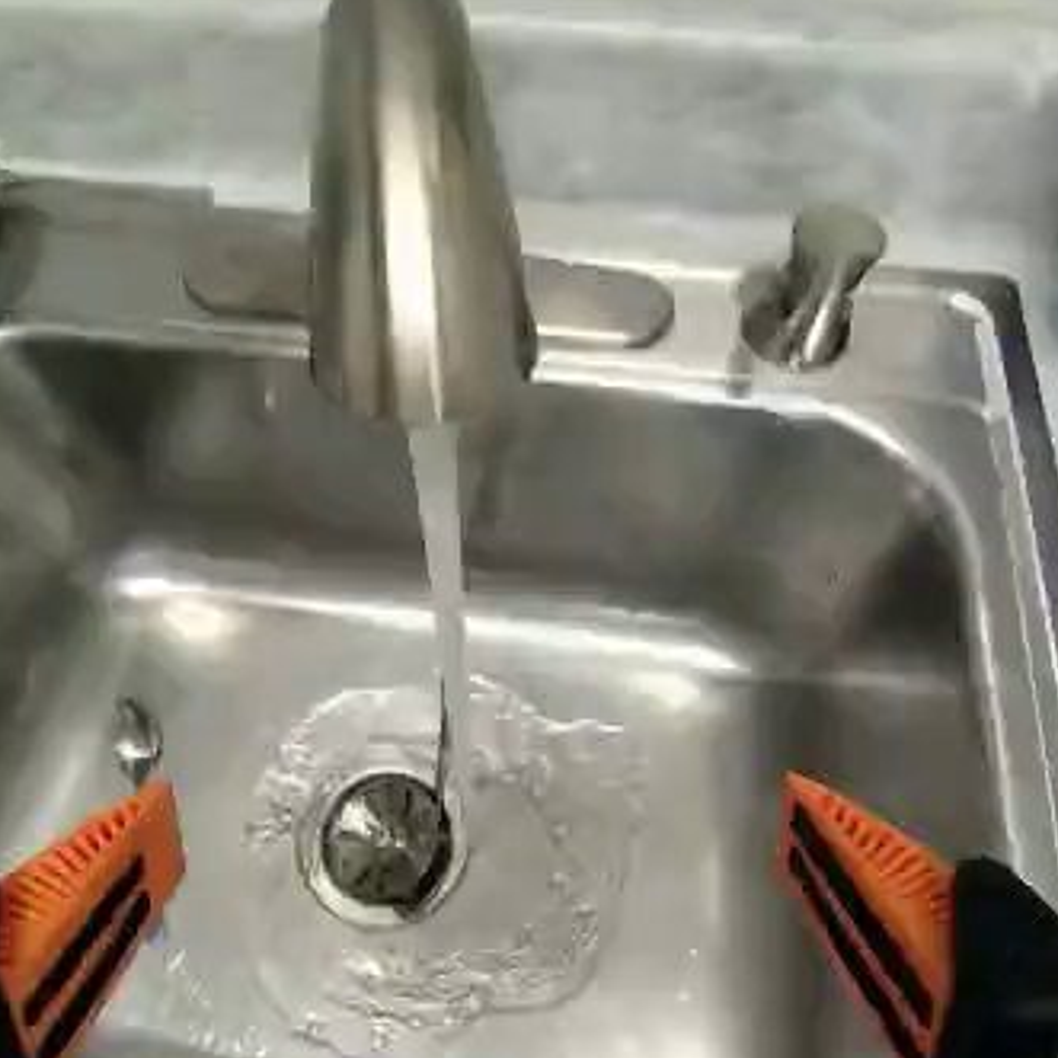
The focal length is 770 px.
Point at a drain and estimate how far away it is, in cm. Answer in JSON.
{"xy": [385, 855], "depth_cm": 50.7}
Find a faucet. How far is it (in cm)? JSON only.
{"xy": [420, 302], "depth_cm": 15.9}
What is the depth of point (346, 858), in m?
0.507
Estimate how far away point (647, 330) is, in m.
0.391
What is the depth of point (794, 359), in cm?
38.6
